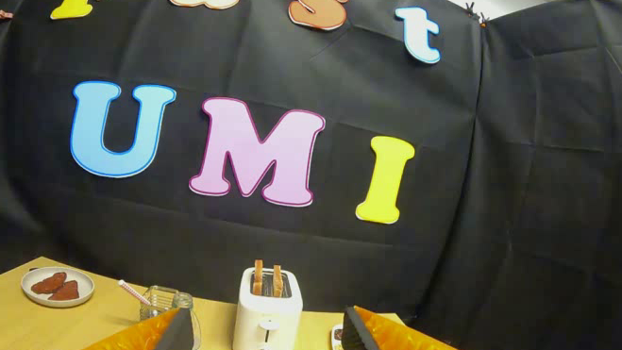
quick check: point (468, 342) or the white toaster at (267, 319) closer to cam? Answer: The white toaster at (267, 319) is nearer.
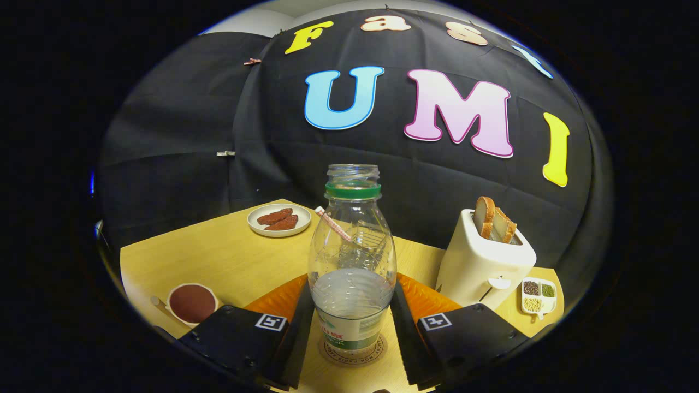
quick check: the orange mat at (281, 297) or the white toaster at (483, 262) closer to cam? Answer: The orange mat is nearer.
